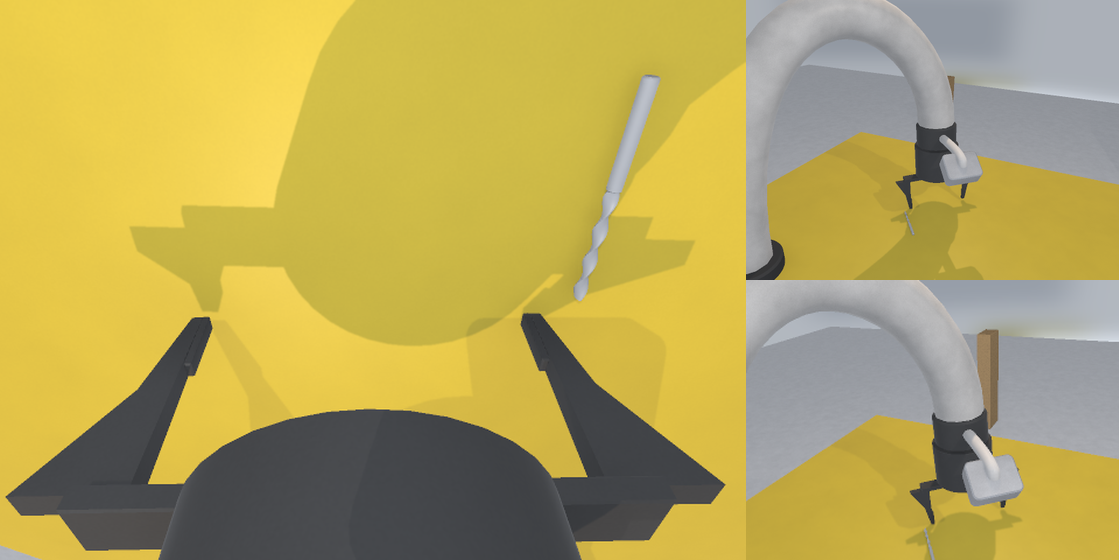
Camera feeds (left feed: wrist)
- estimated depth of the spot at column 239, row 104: 12.0 centimetres.
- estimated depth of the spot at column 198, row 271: 14.9 centimetres.
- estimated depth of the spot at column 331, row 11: 10.8 centimetres.
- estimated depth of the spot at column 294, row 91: 11.8 centimetres.
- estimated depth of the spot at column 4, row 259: 14.8 centimetres.
